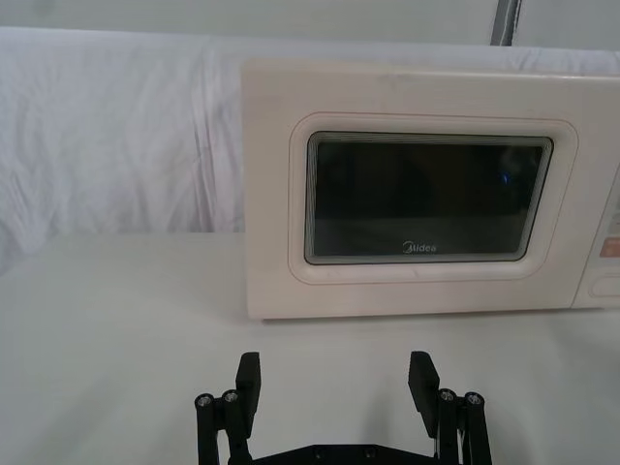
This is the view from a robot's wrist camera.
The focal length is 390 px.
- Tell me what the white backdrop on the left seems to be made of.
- It seems to be made of fabric.
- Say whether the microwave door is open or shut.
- The microwave door is shut.
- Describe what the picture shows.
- A pale Midea microwave sits on a white surface in front of a white cloth, with the two black fingers of a gripper at the bottom of the view.
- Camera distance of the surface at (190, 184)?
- Maybe 26.9 inches.
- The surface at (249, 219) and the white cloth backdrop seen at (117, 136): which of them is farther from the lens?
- The white cloth backdrop seen at (117, 136) lies farther out.
